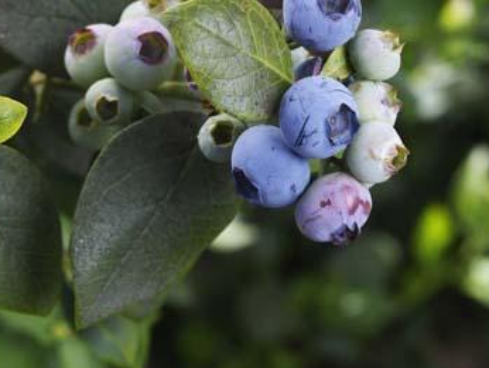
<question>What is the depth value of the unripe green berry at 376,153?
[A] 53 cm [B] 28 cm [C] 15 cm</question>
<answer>[B] 28 cm</answer>
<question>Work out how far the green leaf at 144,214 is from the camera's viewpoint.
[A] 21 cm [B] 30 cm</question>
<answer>[B] 30 cm</answer>
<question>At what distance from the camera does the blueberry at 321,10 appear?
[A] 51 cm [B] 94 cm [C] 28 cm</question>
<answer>[C] 28 cm</answer>
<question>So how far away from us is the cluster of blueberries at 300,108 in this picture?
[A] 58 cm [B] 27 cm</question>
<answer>[B] 27 cm</answer>
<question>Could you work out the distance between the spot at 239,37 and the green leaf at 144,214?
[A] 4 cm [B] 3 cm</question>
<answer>[A] 4 cm</answer>
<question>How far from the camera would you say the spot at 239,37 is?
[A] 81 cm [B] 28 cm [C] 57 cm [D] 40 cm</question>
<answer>[B] 28 cm</answer>
